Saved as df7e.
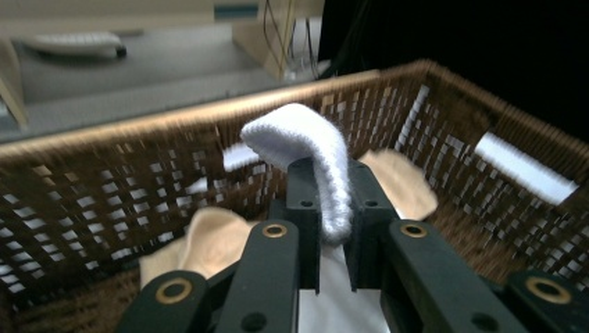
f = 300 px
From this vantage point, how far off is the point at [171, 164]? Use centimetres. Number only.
19.7
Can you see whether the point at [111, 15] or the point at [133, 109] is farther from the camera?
point at [133, 109]
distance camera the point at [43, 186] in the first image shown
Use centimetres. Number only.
15.9
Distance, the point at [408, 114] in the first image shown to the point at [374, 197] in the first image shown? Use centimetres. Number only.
28.5
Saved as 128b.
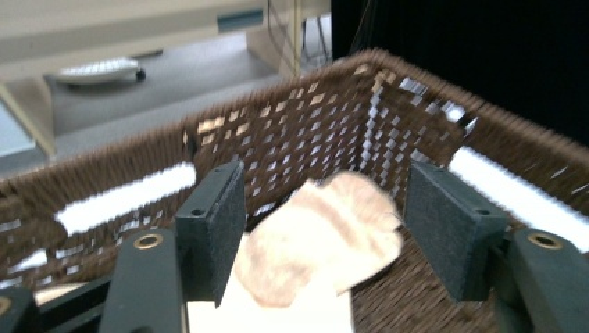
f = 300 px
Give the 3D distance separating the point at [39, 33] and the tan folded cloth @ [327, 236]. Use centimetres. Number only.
127.7
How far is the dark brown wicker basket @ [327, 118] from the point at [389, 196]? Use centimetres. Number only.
8.8
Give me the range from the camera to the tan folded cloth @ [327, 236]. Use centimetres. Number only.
22.0
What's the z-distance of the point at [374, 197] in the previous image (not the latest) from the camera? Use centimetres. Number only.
8.4
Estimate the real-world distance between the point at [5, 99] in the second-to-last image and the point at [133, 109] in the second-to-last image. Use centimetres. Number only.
41.7
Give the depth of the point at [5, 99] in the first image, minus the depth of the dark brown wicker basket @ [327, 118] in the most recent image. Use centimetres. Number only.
85.8
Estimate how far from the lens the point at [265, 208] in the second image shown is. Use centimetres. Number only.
24.4
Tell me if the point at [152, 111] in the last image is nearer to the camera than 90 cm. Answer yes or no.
no
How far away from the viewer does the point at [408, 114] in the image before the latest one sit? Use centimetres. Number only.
33.9
